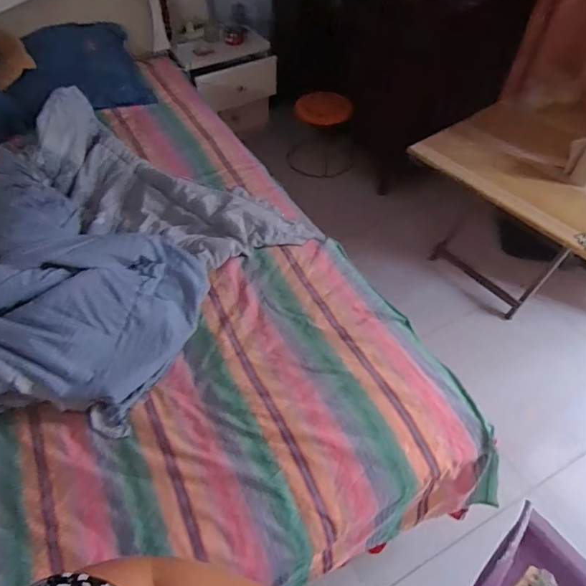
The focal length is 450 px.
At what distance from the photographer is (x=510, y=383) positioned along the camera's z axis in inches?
75.45

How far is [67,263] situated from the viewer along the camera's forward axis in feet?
3.389

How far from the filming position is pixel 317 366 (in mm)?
1070

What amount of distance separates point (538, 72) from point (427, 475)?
5.571 ft

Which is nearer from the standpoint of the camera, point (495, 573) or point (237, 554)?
point (495, 573)

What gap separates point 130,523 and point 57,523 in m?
0.153

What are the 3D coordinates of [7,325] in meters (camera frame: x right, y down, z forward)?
(-0.616, 0.072, 0.930)

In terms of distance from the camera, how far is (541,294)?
6.070ft

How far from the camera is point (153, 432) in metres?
0.971

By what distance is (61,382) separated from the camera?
0.962 metres

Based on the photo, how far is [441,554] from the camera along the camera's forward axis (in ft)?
4.367

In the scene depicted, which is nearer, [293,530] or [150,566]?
[150,566]

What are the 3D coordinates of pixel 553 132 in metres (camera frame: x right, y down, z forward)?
(0.879, -0.543, 1.631)

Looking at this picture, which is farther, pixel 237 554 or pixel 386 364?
pixel 386 364

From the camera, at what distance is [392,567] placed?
1.265 metres

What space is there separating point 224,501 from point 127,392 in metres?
0.335

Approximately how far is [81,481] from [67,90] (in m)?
1.345

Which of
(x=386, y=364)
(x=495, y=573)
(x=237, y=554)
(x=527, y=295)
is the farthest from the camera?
(x=527, y=295)

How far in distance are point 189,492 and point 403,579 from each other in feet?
2.530

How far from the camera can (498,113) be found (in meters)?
1.720

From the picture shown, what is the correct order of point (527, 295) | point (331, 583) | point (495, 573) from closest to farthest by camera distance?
point (495, 573) → point (331, 583) → point (527, 295)

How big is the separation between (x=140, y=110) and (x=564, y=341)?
1916 mm

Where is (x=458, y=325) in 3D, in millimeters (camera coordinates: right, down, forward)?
(680, 138, 1926)
